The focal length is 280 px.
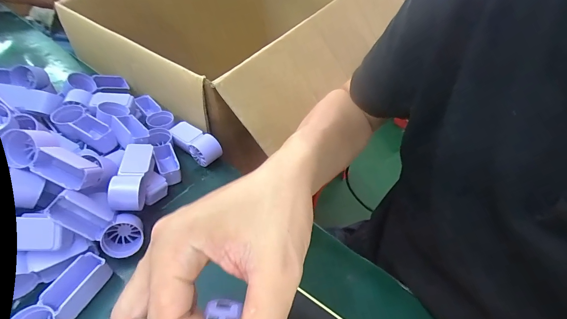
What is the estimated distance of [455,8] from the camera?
21.8cm

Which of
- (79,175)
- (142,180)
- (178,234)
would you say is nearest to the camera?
(178,234)

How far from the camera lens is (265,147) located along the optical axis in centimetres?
42.7

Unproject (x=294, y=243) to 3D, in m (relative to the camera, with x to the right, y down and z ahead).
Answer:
(0.006, 0.045, 0.152)

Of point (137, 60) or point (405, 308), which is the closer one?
point (405, 308)

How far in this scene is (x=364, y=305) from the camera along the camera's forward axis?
0.310 m

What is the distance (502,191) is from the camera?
8.71 inches

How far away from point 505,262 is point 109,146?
467 mm

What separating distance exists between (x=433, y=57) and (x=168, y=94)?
1.272 feet

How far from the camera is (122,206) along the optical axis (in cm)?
31.5

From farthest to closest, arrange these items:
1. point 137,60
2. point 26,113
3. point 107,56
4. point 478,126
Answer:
point 107,56, point 137,60, point 26,113, point 478,126

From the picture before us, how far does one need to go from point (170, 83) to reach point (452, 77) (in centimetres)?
38.2

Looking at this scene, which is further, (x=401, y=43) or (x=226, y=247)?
(x=401, y=43)

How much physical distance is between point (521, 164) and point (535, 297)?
11.1 cm

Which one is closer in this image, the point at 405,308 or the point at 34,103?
the point at 405,308

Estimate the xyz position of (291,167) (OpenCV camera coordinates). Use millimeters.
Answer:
(5, 5, 189)

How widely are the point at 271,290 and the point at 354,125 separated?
23.2 centimetres

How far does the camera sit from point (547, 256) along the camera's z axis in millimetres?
211

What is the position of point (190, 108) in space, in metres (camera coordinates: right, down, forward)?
(-0.144, -0.079, 0.440)

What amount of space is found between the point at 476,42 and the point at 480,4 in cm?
2.5

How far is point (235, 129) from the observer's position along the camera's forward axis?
481 mm

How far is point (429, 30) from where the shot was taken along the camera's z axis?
0.239 metres

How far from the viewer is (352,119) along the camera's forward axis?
0.331m
